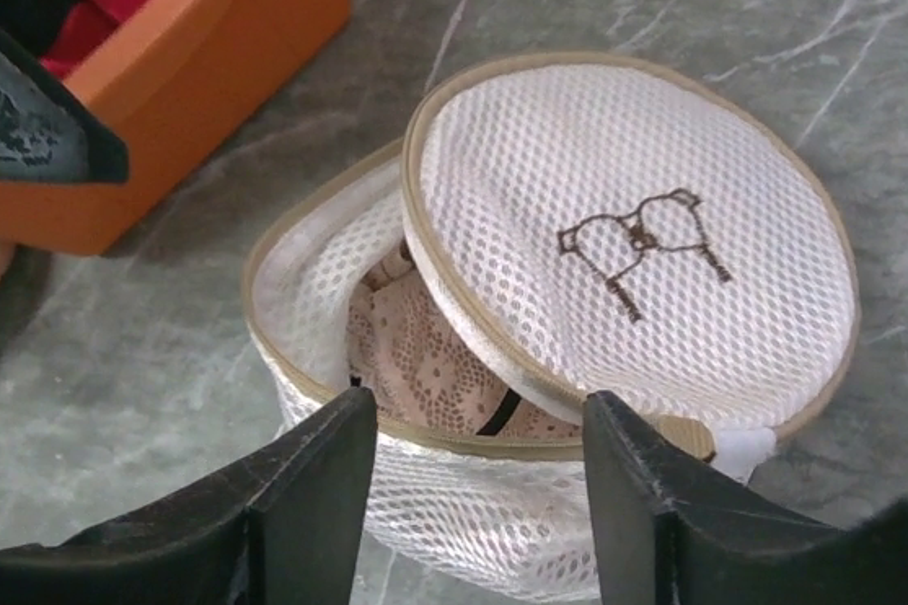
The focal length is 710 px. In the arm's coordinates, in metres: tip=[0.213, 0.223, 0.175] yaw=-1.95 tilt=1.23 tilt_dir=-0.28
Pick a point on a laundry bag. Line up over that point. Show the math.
Laundry bag: at (582, 245)
Going straight down, the gripper lands at: (531, 439)
Gap right in the image ≈ 0.012 m
Gap up in the image ≈ 0.064 m
Image right, in the arm's axes = (cos(yaw), sin(yaw)) = (cos(-1.95), sin(-1.95)) = (-0.370, -0.929)
Image up, in the arm's axes = (-sin(yaw), cos(yaw)) = (0.929, -0.370)
Move = gap right · image right + gap up · image up = 0.012 · (-0.370, -0.929) + 0.064 · (0.929, -0.370) = (0.055, -0.035) m
Target = tip + move = (0.213, 0.223) + (0.055, -0.035) = (0.268, 0.188) m
Distance to move = √(0.055² + (-0.035)²) = 0.065 m
Lined up before the move (within 0.02 m)? 0.065 ≥ 0.02, so no
